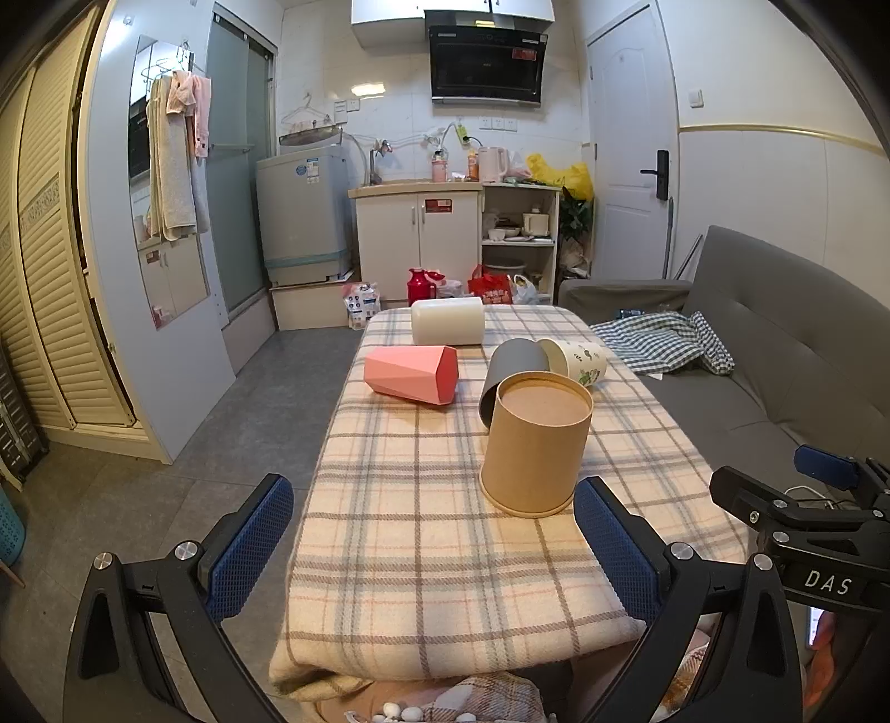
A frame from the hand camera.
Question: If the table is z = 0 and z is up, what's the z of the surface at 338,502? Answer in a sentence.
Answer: It's 0.0 cm up.

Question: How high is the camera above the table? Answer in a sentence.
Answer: The camera is at 21.9 cm.

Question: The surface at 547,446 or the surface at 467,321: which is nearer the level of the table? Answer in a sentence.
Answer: The surface at 467,321 is lower.

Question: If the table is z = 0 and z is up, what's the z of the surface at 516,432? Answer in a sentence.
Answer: It's 7.3 cm up.

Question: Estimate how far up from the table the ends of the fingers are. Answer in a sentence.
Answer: I'd estimate 12.2 cm.

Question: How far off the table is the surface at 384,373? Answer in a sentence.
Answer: Its height is 3.7 cm.

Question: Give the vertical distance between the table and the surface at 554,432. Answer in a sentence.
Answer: Its height is 8.0 cm.

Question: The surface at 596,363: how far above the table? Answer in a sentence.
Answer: It's 4.2 cm up.

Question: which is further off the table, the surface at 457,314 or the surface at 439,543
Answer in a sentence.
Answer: It's the surface at 457,314.

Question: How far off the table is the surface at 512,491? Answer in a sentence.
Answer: Its height is 2.1 cm.

